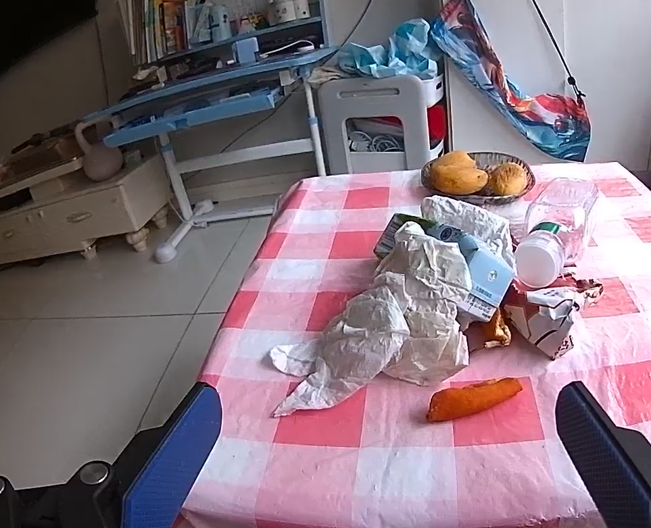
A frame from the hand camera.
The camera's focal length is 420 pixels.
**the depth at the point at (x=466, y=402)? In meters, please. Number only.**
0.23

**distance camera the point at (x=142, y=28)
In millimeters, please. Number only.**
1226

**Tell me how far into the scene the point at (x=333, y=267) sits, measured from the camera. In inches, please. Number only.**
16

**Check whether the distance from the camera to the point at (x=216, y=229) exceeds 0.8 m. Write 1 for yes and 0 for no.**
1

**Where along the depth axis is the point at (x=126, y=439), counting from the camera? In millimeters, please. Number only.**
789

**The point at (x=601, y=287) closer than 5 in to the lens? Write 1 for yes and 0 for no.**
0

